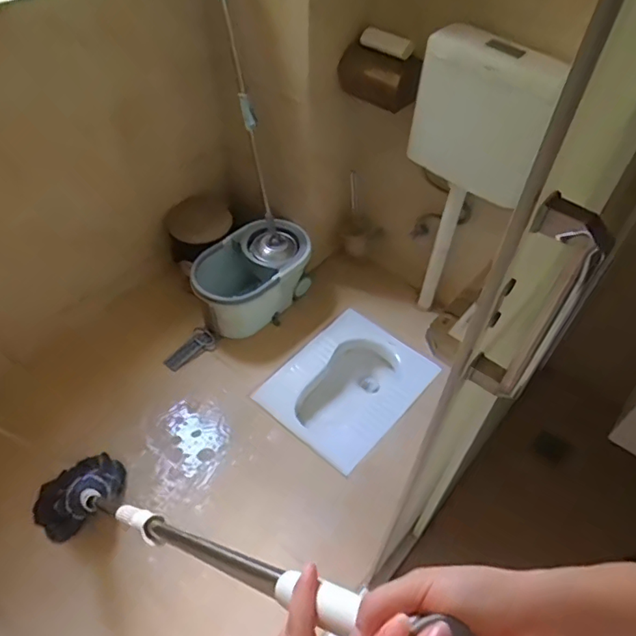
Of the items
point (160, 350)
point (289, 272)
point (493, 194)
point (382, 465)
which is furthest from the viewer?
point (160, 350)

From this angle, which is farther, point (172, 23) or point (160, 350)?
point (160, 350)

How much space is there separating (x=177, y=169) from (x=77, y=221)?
1.201ft

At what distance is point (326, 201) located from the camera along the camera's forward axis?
180.6 cm

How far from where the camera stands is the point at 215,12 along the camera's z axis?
1.419 meters

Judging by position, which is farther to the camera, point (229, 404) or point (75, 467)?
point (229, 404)

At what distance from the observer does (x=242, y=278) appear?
1764 millimetres

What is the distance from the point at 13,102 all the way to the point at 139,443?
3.370ft

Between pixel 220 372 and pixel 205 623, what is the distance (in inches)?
28.86

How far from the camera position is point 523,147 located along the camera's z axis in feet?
3.931

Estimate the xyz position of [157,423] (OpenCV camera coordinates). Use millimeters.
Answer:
(-490, 321, 1573)

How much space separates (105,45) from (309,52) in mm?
573

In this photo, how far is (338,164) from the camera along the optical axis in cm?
168.6

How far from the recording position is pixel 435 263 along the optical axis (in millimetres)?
1771

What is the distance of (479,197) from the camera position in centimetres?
141.8

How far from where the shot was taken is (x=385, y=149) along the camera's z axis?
154.3 cm

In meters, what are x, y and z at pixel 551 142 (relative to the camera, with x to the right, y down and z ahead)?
(0.168, -0.126, 0.371)

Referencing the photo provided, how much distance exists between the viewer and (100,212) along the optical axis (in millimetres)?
1686

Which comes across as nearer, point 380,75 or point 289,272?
point 380,75

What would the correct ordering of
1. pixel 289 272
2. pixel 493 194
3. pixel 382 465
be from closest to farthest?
pixel 493 194, pixel 382 465, pixel 289 272

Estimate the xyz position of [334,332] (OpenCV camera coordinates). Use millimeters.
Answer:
(56, 49, 1734)

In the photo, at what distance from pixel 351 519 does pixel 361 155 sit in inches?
43.04

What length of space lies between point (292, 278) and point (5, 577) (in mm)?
1137
